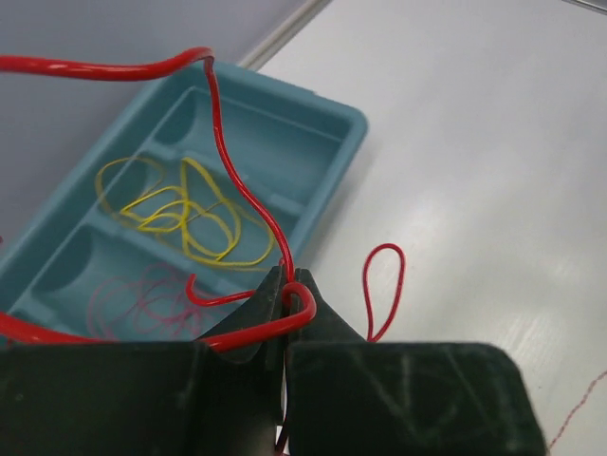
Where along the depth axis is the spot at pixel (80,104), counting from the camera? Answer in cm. Roughly 44.9 centimetres
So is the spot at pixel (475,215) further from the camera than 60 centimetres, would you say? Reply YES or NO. NO
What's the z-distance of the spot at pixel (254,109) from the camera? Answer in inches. Roughly 20.0 inches
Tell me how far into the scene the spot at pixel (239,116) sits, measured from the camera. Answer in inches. Roughly 20.9 inches
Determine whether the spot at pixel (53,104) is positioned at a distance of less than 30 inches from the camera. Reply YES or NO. YES
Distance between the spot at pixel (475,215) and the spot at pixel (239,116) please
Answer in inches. Roughly 13.8 inches
